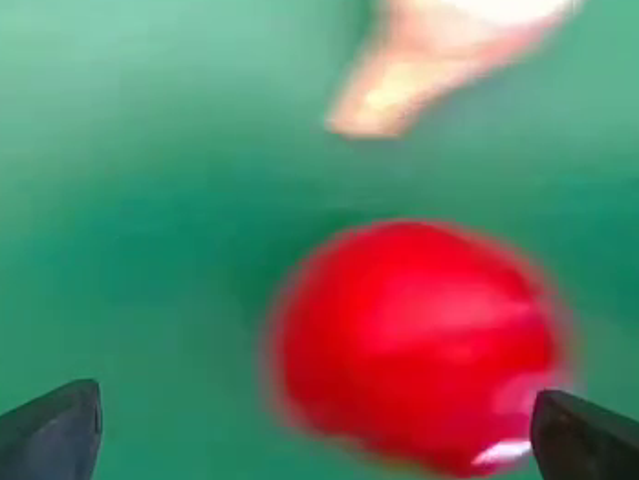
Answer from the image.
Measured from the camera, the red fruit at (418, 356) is 12.6 centimetres away.
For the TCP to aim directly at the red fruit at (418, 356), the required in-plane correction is 2.2 centimetres to the right and 0.1 centimetres up.
